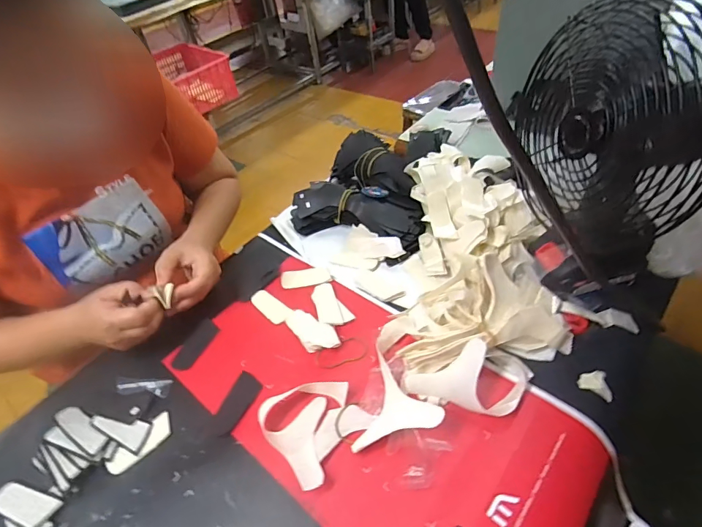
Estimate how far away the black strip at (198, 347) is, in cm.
52.5
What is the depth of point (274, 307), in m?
0.546
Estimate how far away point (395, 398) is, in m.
0.420
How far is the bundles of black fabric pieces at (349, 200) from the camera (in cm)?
63.3
